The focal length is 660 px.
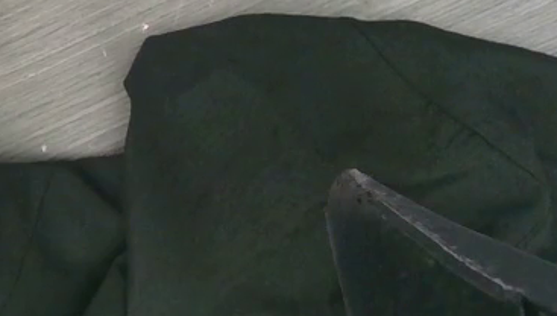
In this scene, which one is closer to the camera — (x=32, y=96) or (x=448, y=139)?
(x=448, y=139)

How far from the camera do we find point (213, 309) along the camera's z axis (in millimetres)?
319

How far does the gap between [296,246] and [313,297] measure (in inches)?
1.10

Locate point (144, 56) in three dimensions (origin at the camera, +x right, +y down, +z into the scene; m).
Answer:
(-0.068, -0.051, 0.326)

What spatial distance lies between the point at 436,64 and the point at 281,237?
0.360 feet

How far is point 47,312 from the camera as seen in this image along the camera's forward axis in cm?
33.4

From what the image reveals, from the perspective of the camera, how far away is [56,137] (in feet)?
1.147

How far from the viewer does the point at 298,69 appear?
0.323 meters

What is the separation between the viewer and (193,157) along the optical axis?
0.308m

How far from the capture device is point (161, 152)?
0.306m

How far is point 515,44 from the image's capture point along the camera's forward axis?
0.372 metres

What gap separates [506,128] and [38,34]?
24.0 centimetres

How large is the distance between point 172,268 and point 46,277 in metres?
0.074

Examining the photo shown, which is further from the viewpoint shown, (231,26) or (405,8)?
(405,8)

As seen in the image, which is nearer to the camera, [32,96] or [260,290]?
[260,290]

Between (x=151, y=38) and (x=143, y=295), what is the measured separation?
5.11 inches

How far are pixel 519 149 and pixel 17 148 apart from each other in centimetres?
25.2

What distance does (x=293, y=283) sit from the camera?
0.328 meters

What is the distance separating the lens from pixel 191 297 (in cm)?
31.5

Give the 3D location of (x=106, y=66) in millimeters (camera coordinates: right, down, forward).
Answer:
(-94, -50, 350)

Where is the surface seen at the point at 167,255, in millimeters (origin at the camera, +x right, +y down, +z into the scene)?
(-53, 46, 309)
